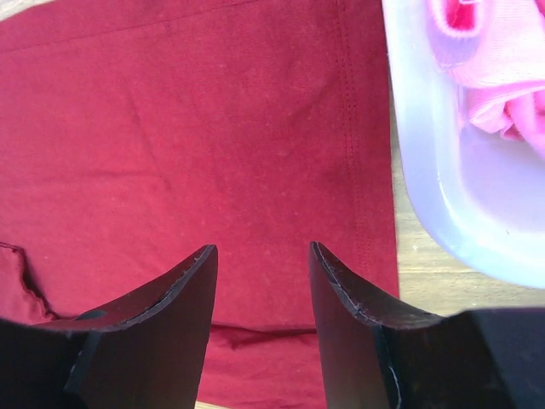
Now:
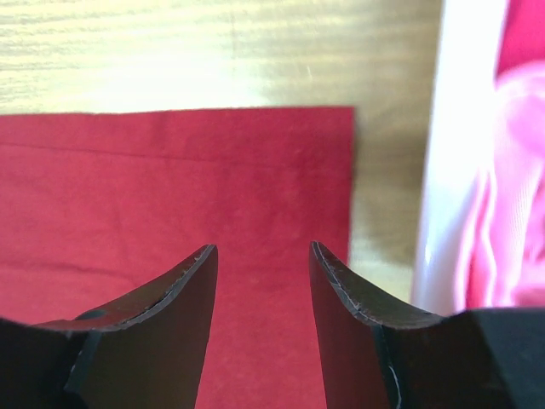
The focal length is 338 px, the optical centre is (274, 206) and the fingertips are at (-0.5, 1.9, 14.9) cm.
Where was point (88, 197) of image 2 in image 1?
[103, 90]
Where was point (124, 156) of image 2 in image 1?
[123, 31]
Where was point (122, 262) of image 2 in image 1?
[148, 159]
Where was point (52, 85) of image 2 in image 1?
out of view
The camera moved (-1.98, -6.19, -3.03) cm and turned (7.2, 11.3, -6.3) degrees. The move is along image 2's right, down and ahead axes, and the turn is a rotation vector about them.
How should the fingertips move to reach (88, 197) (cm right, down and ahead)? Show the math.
Match in image 1: (103, 90)
Lens distortion: small
Without the rotation = (103, 90) rotated by (-7.2, -11.3, 6.3) degrees = (32, 101)
Shift in y = 101 - 197 = -96 px
Pixels from centre = 101 - 206 = -105 px
Depth = (focal length * move down - pixels from centre * move ahead) / shift = (338 * (-6.19) - (-105) * (-3.03)) / (-96) = (-2092.22 - 318.15) / (-96) = -2410.37 / (-96) = 25.1 cm
Right of the camera = (x - centre x) * depth / focal length = (88 - 274) * 25.1 / 338 = -13.8 cm
Down from the camera = (y - centre y) * depth / focal length = (197 - 206) * 25.1 / 338 = -0.7 cm
From the fingertips = (right, down, depth) - fingertips = (-13.8, -0.7, 25.1) - (-0.5, 1.9, 14.9) = (-13.3, -2.6, 10.2) cm
Between the fingers? no
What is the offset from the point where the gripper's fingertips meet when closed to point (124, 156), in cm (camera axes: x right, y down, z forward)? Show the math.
Match in image 1: (123, 31)
Lens distortion: small
Without the rotation = (123, 31) rotated by (-7.2, -11.3, 6.3) degrees = (67, 47)
Shift in y = 47 - 156 = -109 px
Pixels from centre = 47 - 206 = -159 px
Depth = (focal length * move down - pixels from centre * move ahead) / shift = (338 * (-6.19) - (-159) * (-3.03)) / (-109) = (-2092.22 - 481.77) / (-109) = -2573.99 / (-109) = 23.6 cm
Right of the camera = (x - centre x) * depth / focal length = (124 - 274) * 23.6 / 338 = -10.5 cm
Down from the camera = (y - centre y) * depth / focal length = (156 - 206) * 23.6 / 338 = -3.5 cm
From the fingertips = (right, down, depth) - fingertips = (-10.5, -3.5, 23.6) - (-0.5, 1.9, 14.9) = (-10.0, -5.4, 8.7) cm
Between the fingers? no
